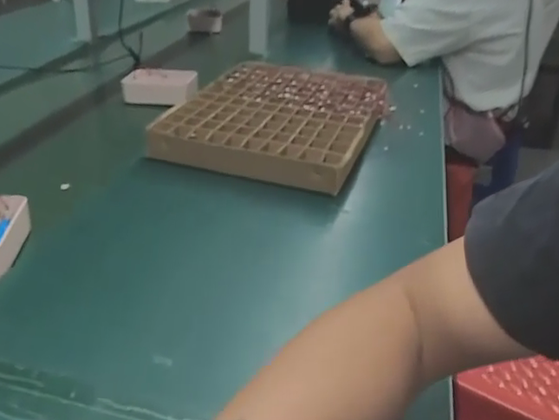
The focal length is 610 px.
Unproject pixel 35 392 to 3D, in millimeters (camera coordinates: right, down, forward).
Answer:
(-193, 144, 474)

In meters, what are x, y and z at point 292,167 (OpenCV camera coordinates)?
(0.017, -0.054, 0.793)

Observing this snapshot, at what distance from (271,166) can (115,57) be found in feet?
2.369

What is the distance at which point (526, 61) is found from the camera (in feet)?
4.805

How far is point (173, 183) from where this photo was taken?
31.21 inches

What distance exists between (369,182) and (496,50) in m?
0.755

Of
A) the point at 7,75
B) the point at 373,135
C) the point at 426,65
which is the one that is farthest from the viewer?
the point at 426,65

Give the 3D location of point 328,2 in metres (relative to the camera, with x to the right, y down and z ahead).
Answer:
(0.140, -0.602, 1.784)

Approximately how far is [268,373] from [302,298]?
0.384 m

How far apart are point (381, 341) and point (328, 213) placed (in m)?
0.399

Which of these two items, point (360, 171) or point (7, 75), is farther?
point (7, 75)

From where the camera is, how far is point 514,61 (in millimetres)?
1428

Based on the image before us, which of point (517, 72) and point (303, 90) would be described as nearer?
point (303, 90)

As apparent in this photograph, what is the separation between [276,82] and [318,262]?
0.440 meters

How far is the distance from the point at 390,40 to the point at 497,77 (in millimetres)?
294

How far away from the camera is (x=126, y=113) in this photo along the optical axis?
1.080 m

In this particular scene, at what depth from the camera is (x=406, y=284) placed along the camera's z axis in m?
0.418

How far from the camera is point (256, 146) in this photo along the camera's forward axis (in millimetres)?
841

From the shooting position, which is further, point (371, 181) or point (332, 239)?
point (371, 181)

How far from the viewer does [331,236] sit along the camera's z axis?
755 mm

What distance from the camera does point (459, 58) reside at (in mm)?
1394

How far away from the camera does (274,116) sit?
0.926 meters

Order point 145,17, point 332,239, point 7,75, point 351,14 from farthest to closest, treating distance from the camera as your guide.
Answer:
point 145,17, point 351,14, point 7,75, point 332,239
